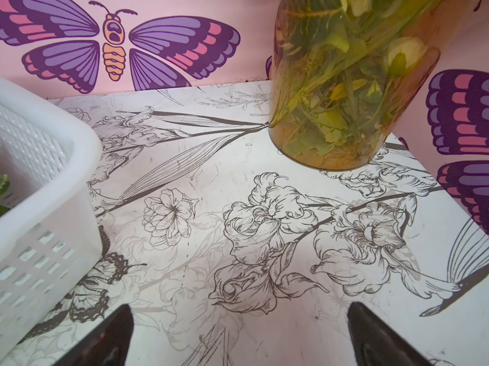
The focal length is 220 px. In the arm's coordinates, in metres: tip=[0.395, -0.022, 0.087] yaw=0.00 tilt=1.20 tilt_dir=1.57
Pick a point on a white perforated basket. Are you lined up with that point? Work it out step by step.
White perforated basket: at (7, 275)
Going straight down, the gripper lands at: (242, 350)
Error right in the picture ≈ -0.124 m
Error up in the picture ≈ 0.019 m
Picture right, in the arm's axes = (cos(yaw), sin(yaw)) = (cos(0.00), sin(0.00)) = (1.000, 0.000)
Picture up, in the arm's axes = (-sin(yaw), cos(yaw)) = (0.000, 1.000)
Move = error right · picture right + error up · picture up = -0.124 · (1.000, 0.000) + 0.019 · (0.000, 1.000) = (-0.124, 0.019) m
Target = tip + move = (0.395, -0.022) + (-0.124, 0.019) = (0.271, -0.003) m
Distance to move = √((-0.124)² + 0.019²) = 0.125 m
Lined up (within 0.02 m)? 0.125 ≥ 0.02, so no
